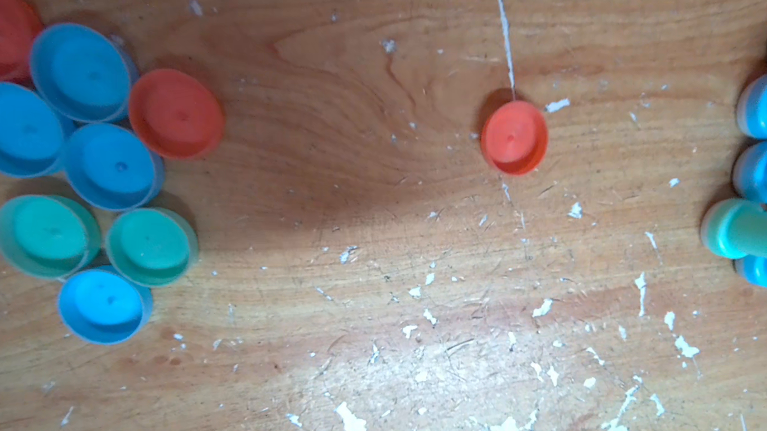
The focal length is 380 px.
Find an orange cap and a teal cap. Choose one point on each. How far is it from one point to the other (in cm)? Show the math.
Orange cap: pixel (174, 111), depth ~ 12.8 cm
Teal cap: pixel (48, 237), depth ~ 12.9 cm
Offset in the image plane ~ 6.0 cm
Depth offset = 12.9 - 12.8 = 0.1 cm
Distance = sqrt(offset in the image plane**2 + depth offset**2) = sqrt(6.0**2 + 0.1**2) = 6.0 cm
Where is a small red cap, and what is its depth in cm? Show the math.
Pixel: (516, 130)
Edge pixels: (486, 122), (545, 152)
Apparent size = sqrt((545 - 486)**2 + (152 - 122)**2) = 66 px
Physical size ~ 2.8 cm
Depth = focal length * physical size / apparent size = 380 * 2.8 / 66 = 16.1 cm
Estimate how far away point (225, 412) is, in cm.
16.0
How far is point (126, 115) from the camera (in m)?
0.127
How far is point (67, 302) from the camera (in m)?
0.133
